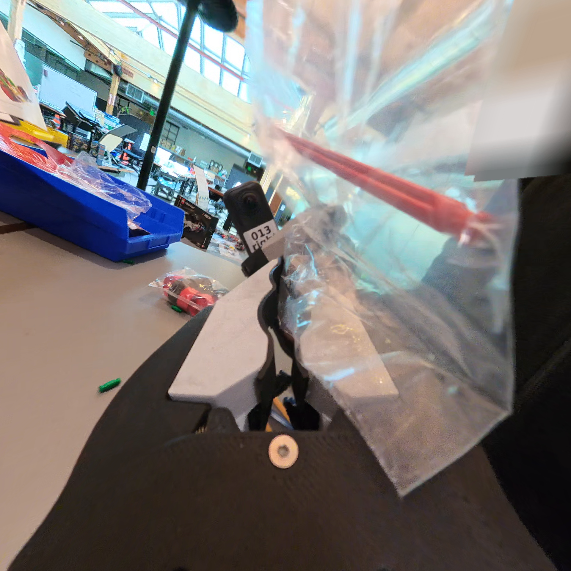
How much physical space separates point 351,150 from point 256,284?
2.58 inches

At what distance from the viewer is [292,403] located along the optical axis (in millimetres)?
282

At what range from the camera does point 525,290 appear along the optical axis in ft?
0.749

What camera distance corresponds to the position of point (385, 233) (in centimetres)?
5.7

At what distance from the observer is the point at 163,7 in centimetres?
438.5

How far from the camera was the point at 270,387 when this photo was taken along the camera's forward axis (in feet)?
0.251

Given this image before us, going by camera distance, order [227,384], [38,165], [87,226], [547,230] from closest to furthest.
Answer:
[227,384] → [547,230] → [87,226] → [38,165]

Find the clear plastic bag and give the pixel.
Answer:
(401, 216)

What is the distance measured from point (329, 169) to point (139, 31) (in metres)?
7.201

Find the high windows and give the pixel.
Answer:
(216,55)

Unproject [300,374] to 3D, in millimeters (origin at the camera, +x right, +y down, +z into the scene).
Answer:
(4, 26, 70)

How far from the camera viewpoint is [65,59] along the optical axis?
487.9cm

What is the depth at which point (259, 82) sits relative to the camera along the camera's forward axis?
78mm

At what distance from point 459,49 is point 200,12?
177.8 cm

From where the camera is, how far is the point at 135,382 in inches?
2.63

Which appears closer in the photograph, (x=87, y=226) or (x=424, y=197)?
(x=424, y=197)

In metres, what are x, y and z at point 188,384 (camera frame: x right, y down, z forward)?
(-0.027, 0.027, 0.066)

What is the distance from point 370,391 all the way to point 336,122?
0.242 ft

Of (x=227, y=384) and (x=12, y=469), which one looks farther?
(x=12, y=469)
